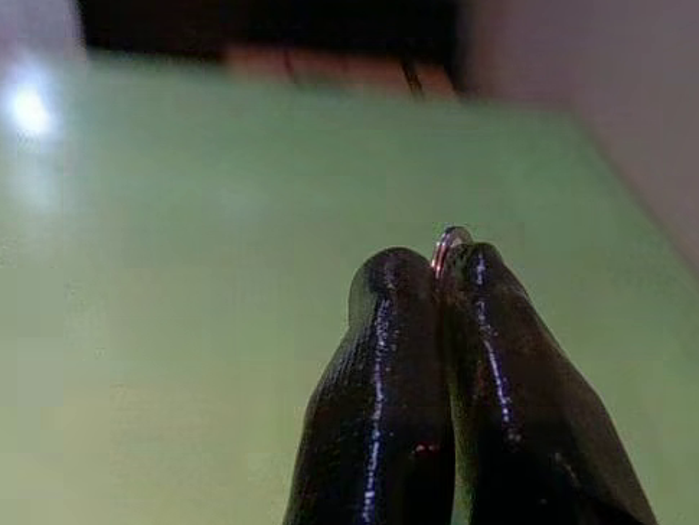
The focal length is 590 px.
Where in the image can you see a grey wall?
[675,116]

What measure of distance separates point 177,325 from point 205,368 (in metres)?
0.028

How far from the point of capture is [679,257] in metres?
0.332

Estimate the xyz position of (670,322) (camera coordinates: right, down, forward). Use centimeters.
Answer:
(16.3, 3.0, 28.8)

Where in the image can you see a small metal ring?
[450, 241]

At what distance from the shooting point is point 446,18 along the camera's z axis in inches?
31.50

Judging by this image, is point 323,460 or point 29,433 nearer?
point 323,460

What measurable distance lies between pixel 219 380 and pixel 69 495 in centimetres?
6.3

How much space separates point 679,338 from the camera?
0.280 meters

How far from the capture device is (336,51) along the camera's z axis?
809 millimetres

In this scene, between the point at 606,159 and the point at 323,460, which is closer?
the point at 323,460

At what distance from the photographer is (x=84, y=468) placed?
20.6 cm

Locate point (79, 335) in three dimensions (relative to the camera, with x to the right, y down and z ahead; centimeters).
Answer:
(-11.0, 3.0, 24.9)

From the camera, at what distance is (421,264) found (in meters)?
0.091

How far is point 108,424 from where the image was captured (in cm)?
21.9

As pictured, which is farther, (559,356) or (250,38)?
(250,38)

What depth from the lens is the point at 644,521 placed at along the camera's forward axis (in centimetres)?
6.1

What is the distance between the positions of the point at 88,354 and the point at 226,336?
0.176 ft

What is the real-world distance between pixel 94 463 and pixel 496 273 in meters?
0.178
